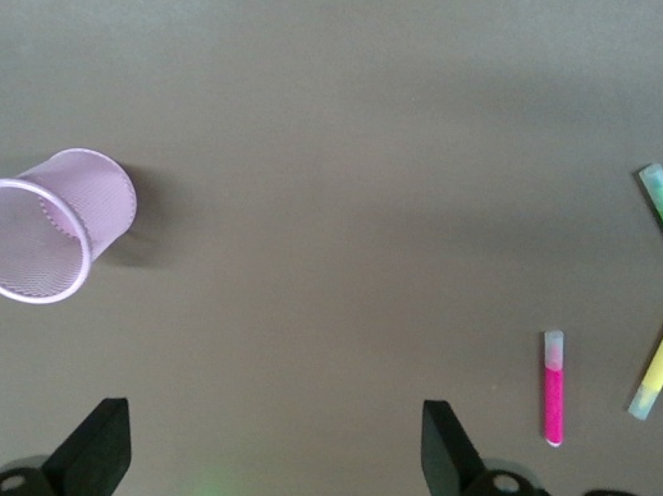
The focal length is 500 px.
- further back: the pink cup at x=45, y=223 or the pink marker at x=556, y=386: pink marker
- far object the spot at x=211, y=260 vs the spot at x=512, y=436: spot at x=512, y=436
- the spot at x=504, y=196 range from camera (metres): 0.405
